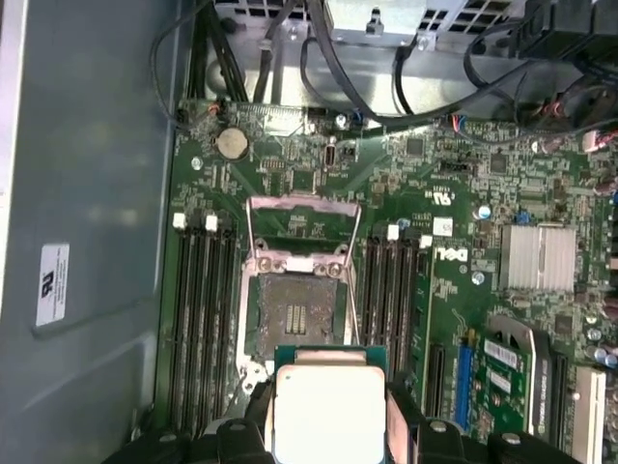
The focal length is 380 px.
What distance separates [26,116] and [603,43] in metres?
0.262

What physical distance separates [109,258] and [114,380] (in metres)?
0.069

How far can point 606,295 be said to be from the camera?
0.852 ft

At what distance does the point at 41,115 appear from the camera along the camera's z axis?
131 mm

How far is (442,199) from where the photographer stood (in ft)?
0.854

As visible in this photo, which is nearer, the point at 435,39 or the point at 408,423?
the point at 408,423

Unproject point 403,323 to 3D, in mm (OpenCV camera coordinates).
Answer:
(64, 57, 255)

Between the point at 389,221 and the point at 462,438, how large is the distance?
0.166 metres

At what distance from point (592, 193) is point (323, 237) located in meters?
0.188

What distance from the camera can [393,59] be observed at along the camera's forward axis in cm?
27.6

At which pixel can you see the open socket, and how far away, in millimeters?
(297, 320), 255 millimeters

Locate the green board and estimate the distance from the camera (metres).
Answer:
[444,174], 0.260 metres

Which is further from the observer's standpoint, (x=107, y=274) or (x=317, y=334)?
(x=317, y=334)

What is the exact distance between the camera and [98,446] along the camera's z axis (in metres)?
0.193

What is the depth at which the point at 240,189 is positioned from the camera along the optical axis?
259 millimetres

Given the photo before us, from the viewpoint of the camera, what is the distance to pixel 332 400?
147 mm

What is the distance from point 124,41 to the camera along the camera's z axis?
0.187 metres

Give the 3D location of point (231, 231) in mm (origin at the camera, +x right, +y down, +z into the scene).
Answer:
(-49, -4, 244)

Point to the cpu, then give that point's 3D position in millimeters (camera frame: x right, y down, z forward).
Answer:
(328, 411), at (8, 67, 147)

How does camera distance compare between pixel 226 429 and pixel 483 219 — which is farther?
pixel 483 219
